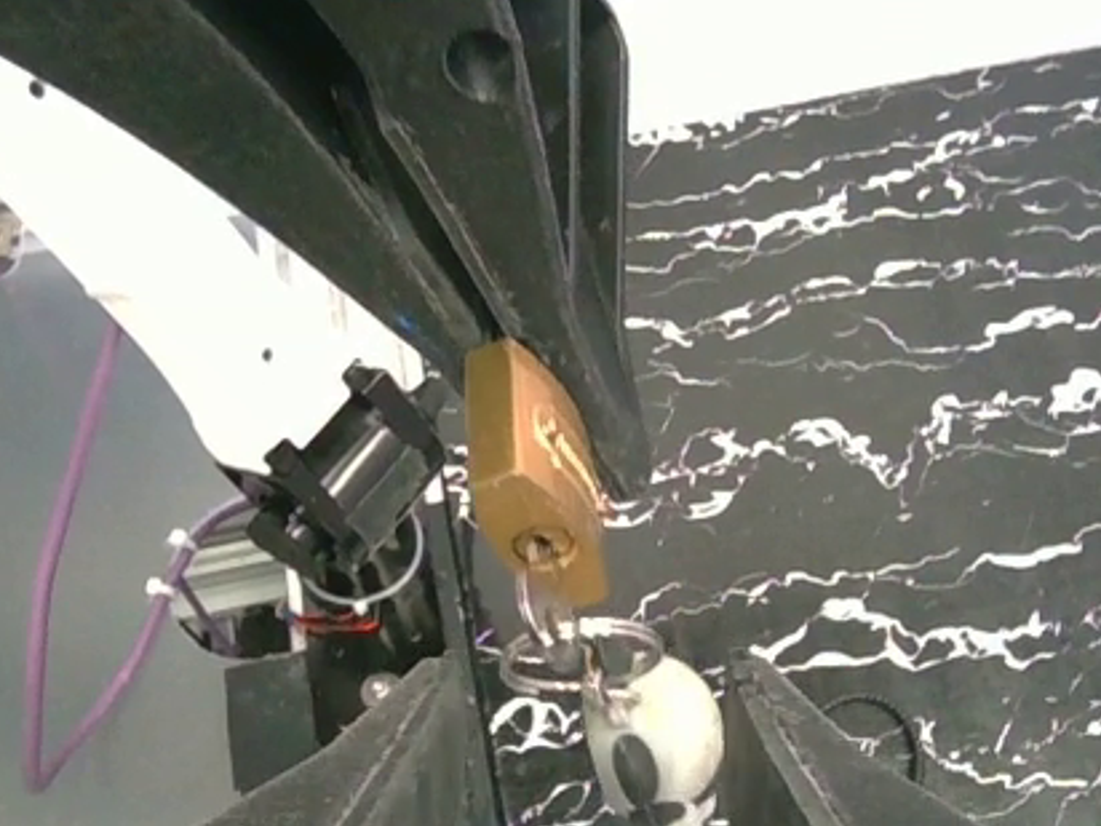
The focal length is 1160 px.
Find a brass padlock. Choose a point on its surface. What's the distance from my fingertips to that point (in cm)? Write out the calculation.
Where the fingertips would meet: pixel (591, 676), depth: about 14.9 cm
Brass padlock: pixel (535, 495), depth: about 14.9 cm
Forward = object depth - fingertip depth = 14.9 - 14.9 = 0.0 cm
Right of the fingertips: about -0.7 cm
Down from the fingertips: about -2.3 cm
Total distance = sqrt(forward^2 + right^2 + down^2) = sqrt(0.0^2 + (-0.7)^2 + (-2.3)^2) = 2.4 cm
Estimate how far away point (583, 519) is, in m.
0.156
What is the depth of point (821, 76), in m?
0.766
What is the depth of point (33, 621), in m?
0.605
